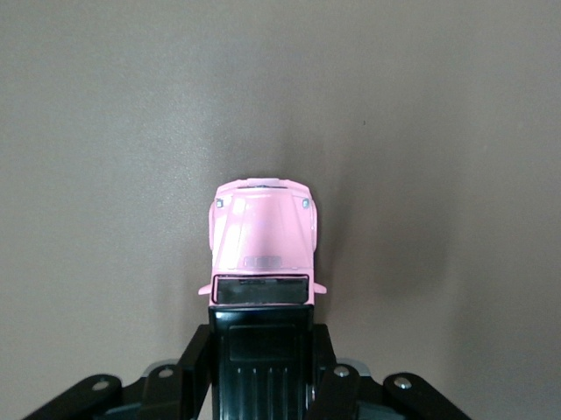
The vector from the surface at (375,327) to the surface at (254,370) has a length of 8.4 cm.
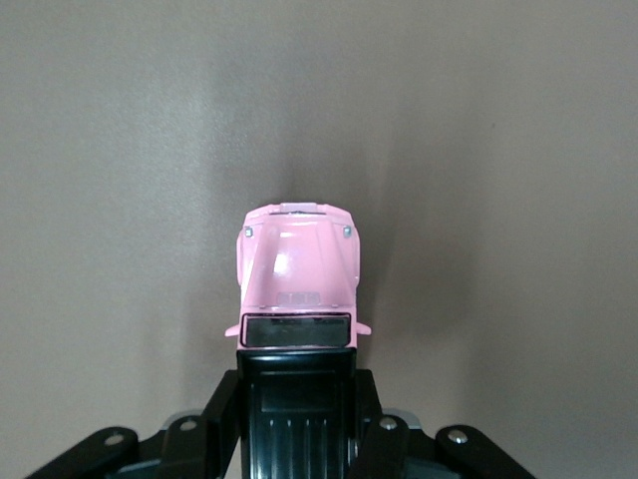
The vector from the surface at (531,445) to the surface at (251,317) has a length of 17.7 cm.
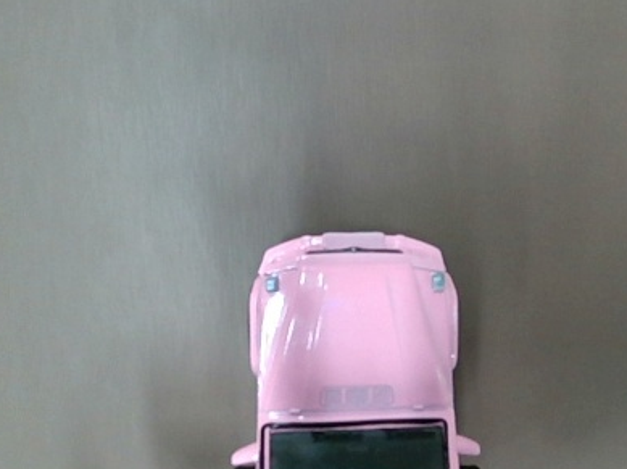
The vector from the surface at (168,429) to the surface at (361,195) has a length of 8.4 cm.
